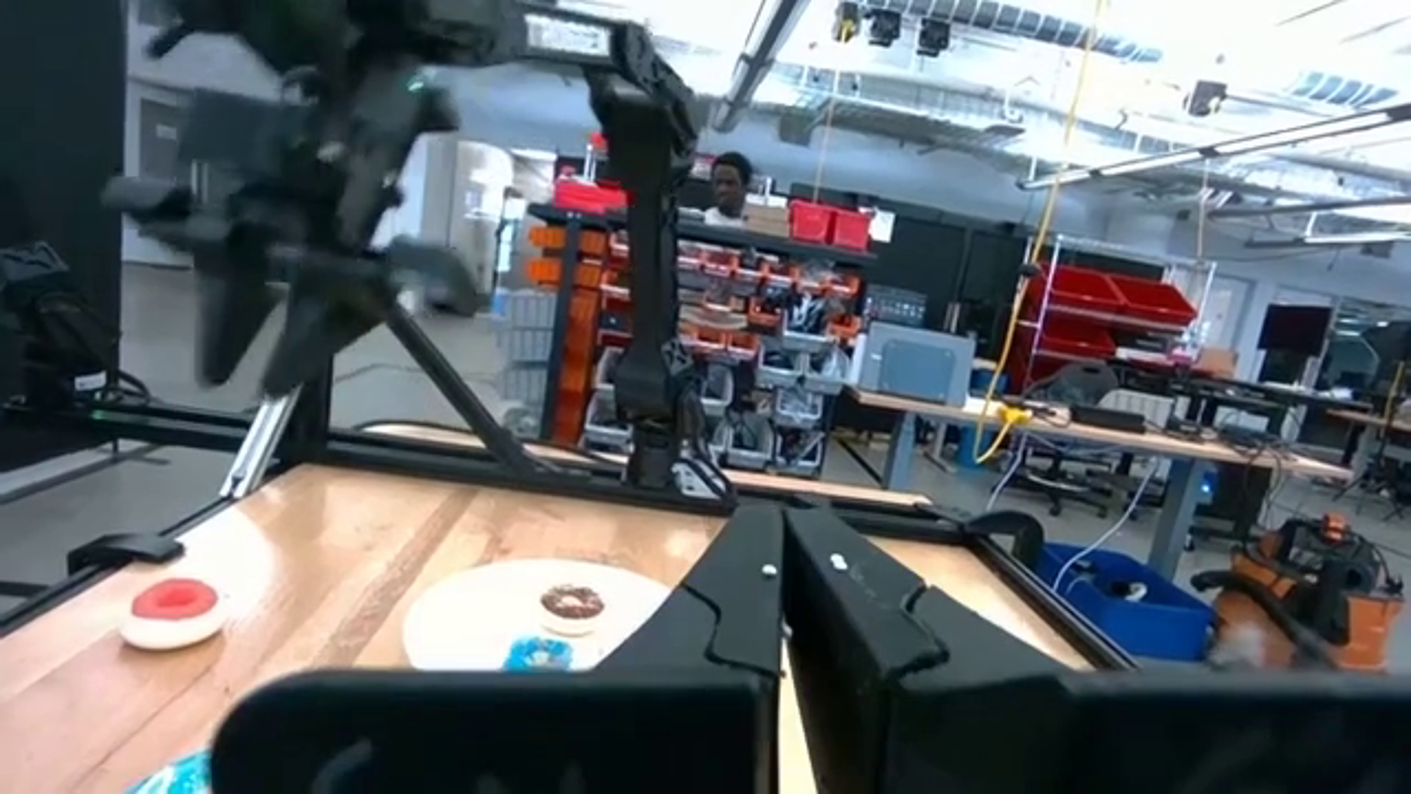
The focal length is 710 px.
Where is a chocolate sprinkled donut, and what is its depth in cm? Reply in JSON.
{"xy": [569, 603], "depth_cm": 49.7}
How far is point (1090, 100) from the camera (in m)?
4.508
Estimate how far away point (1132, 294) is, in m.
3.570
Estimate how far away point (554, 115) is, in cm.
436.0
